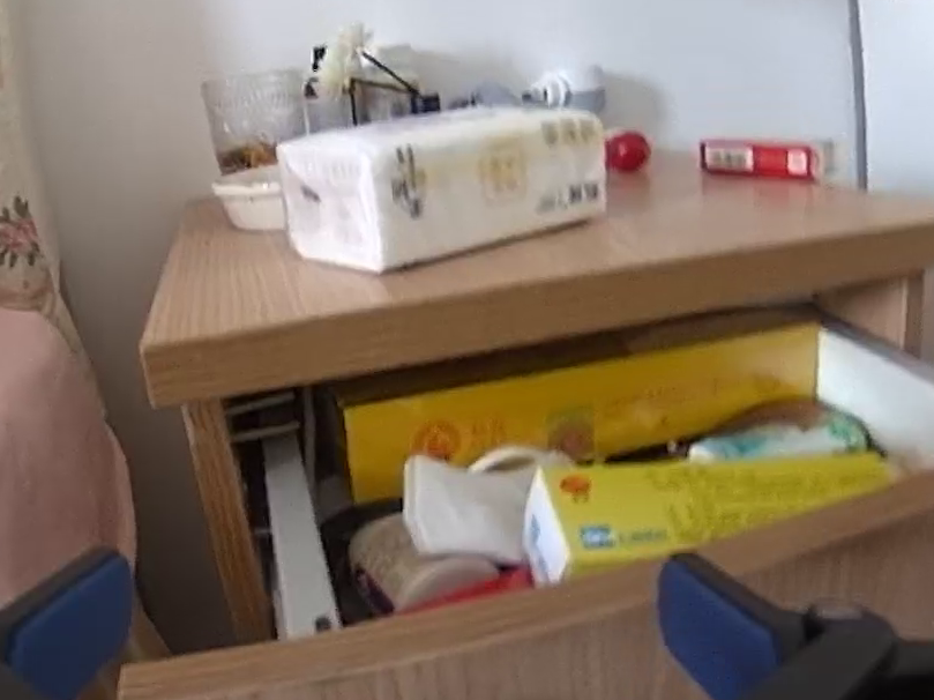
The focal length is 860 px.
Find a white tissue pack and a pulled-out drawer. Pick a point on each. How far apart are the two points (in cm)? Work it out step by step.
White tissue pack: at (395, 194), depth ≈ 34.8 cm
Pulled-out drawer: at (548, 690), depth ≈ 17.9 cm
Difference across the image ≈ 14.6 cm
Depth difference = 34.8 - 17.9 = 16.9 cm
Straight-line distance = √(difference across the image² + depth difference²) = √(14.6² + 16.9²) = 22.3 cm
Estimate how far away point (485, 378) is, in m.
0.390
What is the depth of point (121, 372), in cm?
75.6
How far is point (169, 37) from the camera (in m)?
0.678
